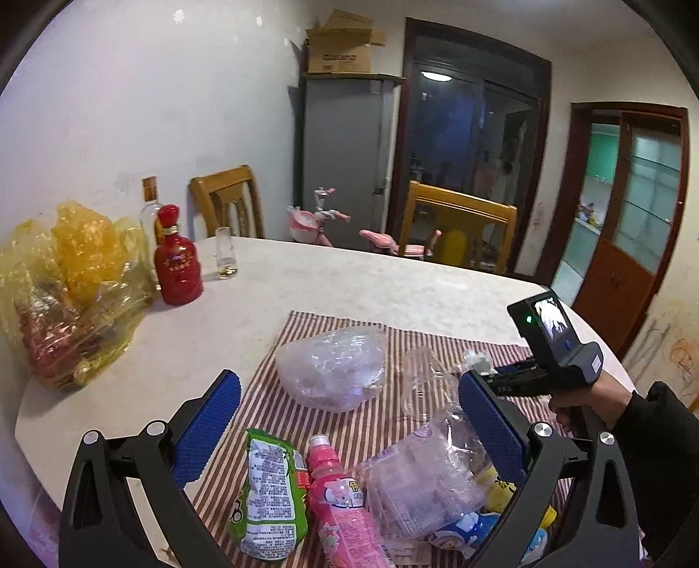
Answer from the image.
Prompt: What's the range from the camera to the green snack packet at pixel x=267, y=494? In mm, please. No need to be exact. Digits only.
Response: 168

Prompt: What's the range from the camera to the point at x=527, y=431? In mm, please. No need to be exact. Digits only.
Response: 66

Prompt: What's the range from the camera to the point at x=472, y=334? In mm, please. No need to be exact. Digits only.
Response: 476

Prompt: What's the range from the camera to the round table at pixel x=393, y=284? In mm, please. No need to be exact. Digits only.
Response: 612

Prompt: What's the range from the camera to the pink bottle at pixel x=341, y=503? In mm, please. No need to be exact. Digits only.
Response: 181

Prompt: What's the range from the camera to the point at x=416, y=285? In mm, please. No need to be exact. Digits only.
Response: 617

